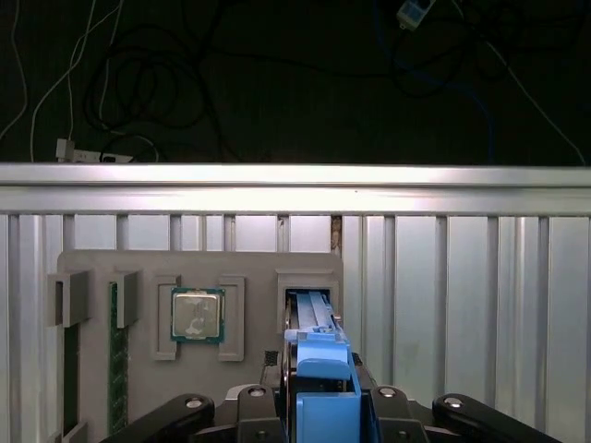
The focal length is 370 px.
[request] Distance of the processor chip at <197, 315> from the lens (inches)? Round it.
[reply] about 10 in
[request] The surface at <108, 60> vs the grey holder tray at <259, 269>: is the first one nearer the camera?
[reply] nope
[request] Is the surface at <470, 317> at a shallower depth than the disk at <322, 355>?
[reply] nope
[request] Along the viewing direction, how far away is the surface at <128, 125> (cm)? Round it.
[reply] about 110 cm
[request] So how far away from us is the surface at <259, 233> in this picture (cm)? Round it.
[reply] about 27 cm
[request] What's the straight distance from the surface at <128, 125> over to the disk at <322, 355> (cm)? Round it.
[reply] about 116 cm
